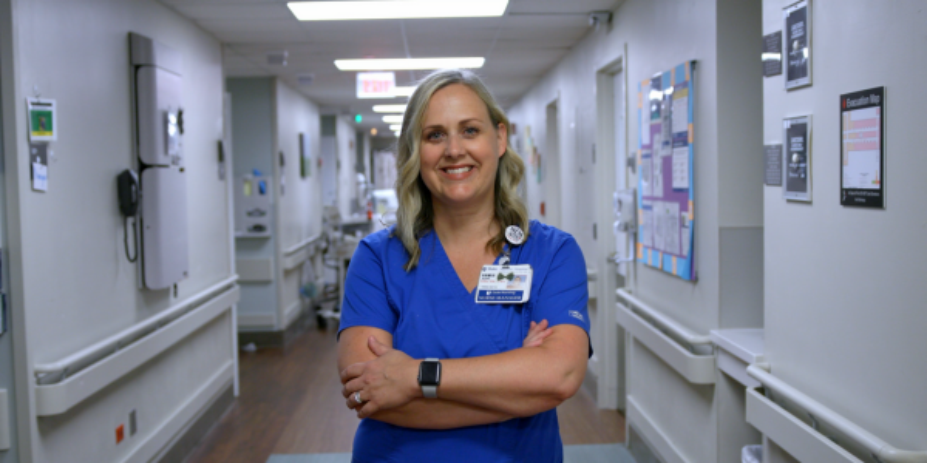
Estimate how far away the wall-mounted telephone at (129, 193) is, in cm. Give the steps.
Opposite edges: (127, 169), (129, 216)
Physical span parallel to the image plane ≈ 21.6 cm
Span in the image = √((129 − 127)² + (216 − 169)²) = 47 px
Focal length ≈ 720 px
Depth = focal length × physical span / span in the image = 720 × 21.6 / 47 = 330.9 cm
